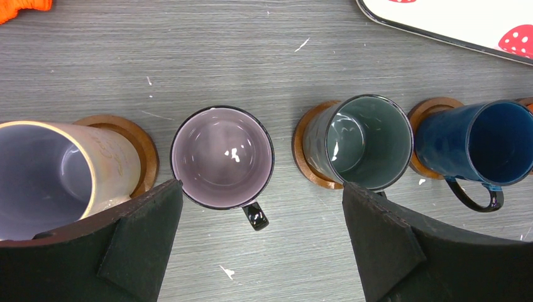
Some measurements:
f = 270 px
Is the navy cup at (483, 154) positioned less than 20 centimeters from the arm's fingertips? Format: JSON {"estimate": false}
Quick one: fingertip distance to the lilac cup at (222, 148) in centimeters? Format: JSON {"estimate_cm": 17.2}
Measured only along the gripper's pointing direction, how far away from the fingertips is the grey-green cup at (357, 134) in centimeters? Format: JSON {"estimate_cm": 15.0}
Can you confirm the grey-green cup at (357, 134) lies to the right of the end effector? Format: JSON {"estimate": true}
